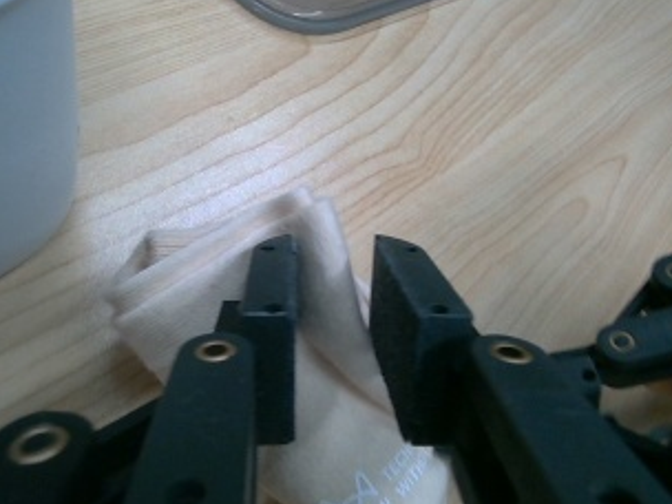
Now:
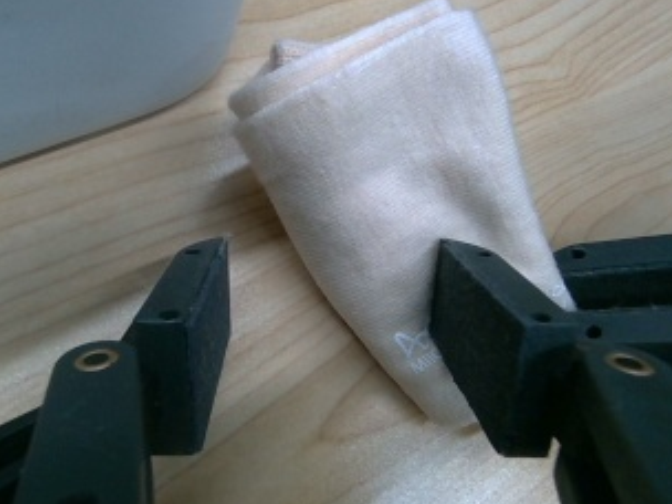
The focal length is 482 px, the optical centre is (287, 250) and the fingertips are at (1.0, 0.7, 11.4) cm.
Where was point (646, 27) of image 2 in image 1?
[482, 97]
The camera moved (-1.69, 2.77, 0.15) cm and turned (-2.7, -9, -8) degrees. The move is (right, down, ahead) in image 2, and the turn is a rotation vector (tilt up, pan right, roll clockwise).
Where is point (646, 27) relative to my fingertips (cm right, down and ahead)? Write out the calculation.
Match in image 1: (482, 97)
Lens distortion: small
Corrected for the turn = (482, 97) rotated by (2.7, 9, 8) degrees = (605, 95)
Shift in y = 95 - 27 = 68 px
Pixels from centre = 95 - 250 = -155 px
Depth = (focal length * move down - pixels from centre * move ahead) / shift = (482 * 2.77 - (-155) * 0.15) / 68 = (1335.14 - (-23.25)) / 68 = 1358.39 / 68 = 20.0 cm
Right of the camera: about 15.1 cm
Down from the camera: about -9.4 cm
From the fingertips = (right, down, depth) - fingertips = (15.1, -9.4, 20.0) - (1.0, 0.7, 11.4) = (14.1, -10.1, 8.6) cm
Between the fingers? no
